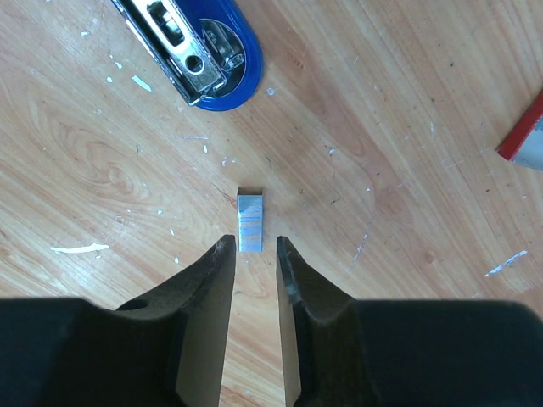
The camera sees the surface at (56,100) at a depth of 14.2 cm.
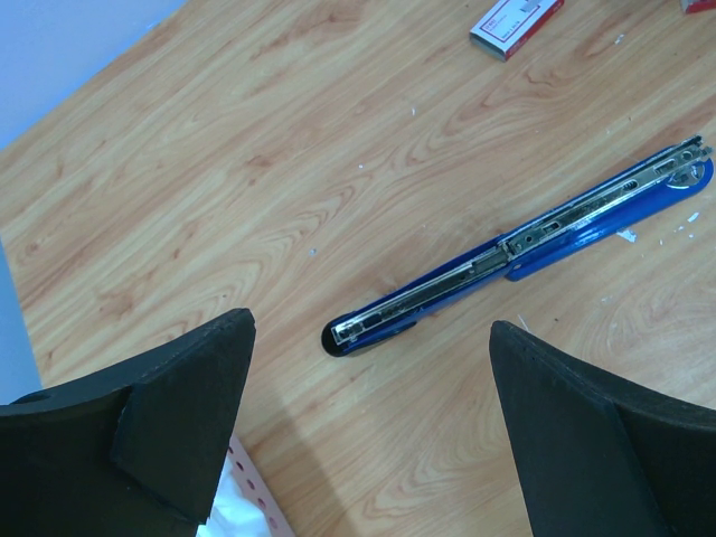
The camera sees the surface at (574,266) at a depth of 30.3 cm.
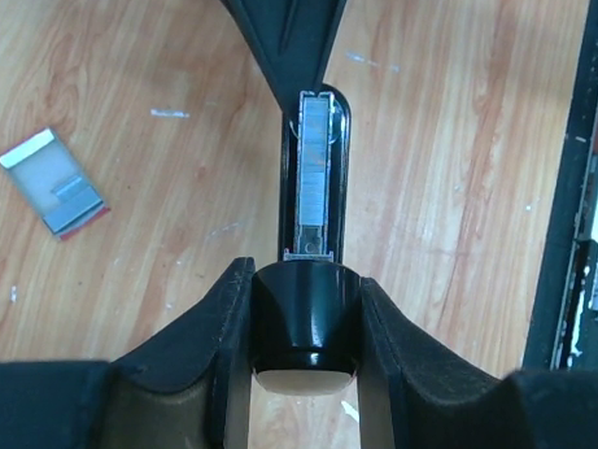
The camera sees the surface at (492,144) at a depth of 38.6 cm.
